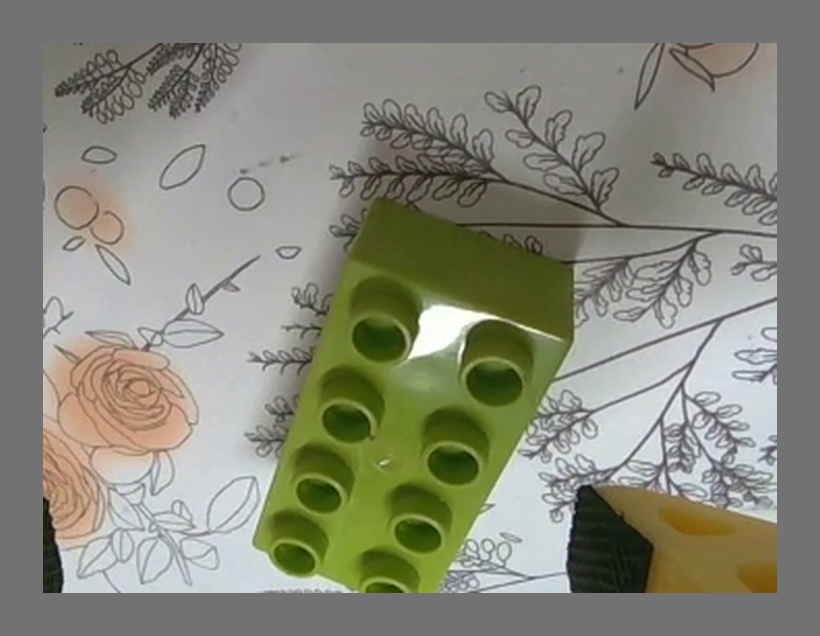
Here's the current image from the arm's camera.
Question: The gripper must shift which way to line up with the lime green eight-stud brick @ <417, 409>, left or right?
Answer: right

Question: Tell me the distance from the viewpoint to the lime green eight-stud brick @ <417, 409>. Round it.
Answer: approx. 11 cm

